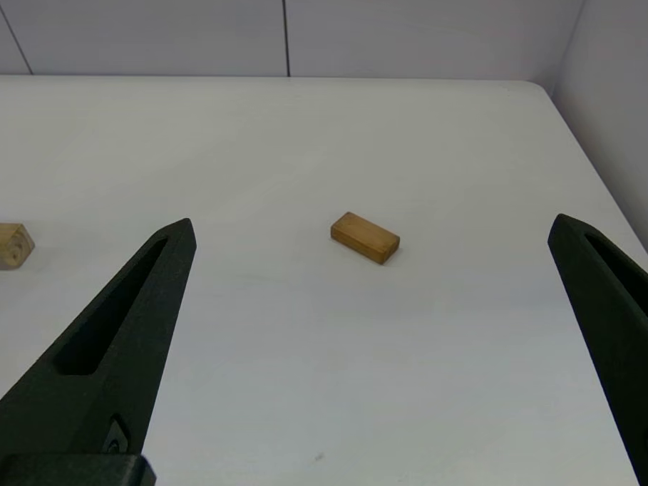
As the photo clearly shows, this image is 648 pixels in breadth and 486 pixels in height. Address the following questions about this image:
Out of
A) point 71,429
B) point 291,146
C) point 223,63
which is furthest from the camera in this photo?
point 223,63

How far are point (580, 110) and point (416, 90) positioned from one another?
22.9cm

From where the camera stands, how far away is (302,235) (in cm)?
45.5

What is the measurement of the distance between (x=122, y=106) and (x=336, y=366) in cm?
52.4

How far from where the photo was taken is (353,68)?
0.71 metres

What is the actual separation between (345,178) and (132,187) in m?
0.24

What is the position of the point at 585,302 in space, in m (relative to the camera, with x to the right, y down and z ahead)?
(0.060, 0.014, 0.104)

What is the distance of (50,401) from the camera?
70 mm

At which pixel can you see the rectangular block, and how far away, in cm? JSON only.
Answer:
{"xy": [365, 237], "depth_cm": 42.3}

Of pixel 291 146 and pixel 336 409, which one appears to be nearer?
pixel 336 409

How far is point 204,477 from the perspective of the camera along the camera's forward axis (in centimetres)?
28.6

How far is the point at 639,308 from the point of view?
3.46 inches

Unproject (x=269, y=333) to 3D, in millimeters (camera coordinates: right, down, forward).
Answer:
(-43, 72, 369)

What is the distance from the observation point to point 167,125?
62.2cm

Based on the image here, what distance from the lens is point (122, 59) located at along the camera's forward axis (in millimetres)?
706

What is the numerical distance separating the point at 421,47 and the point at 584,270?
651 mm

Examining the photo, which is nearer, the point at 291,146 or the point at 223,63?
the point at 291,146

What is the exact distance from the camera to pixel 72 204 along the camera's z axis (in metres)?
0.50
